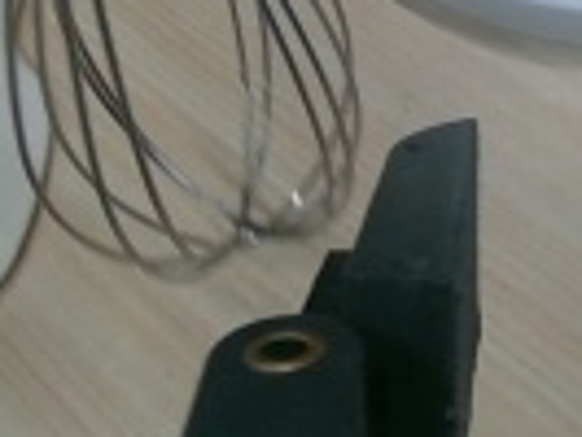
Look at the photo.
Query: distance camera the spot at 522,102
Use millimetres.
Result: Roughly 195 mm.
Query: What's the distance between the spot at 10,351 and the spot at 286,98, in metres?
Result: Roughly 0.075 m.
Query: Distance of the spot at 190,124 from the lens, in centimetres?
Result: Roughly 21.9 cm.
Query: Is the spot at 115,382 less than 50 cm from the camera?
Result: Yes.
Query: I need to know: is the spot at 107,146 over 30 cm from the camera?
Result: No.
